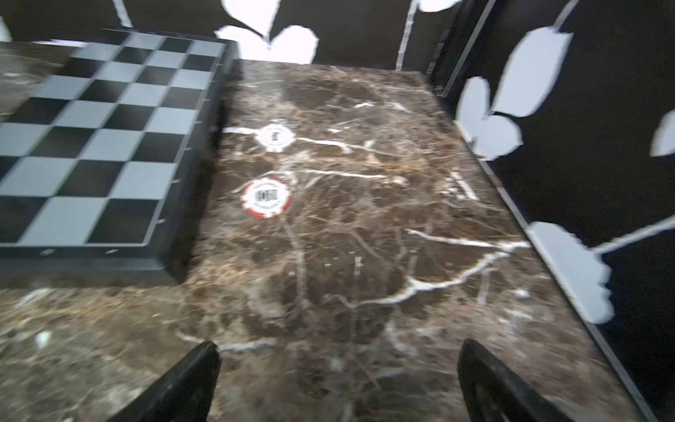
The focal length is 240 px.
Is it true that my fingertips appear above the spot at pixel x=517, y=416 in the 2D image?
Yes.
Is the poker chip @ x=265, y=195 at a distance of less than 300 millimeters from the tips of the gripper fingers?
Yes.
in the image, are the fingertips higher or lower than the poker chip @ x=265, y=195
Lower.
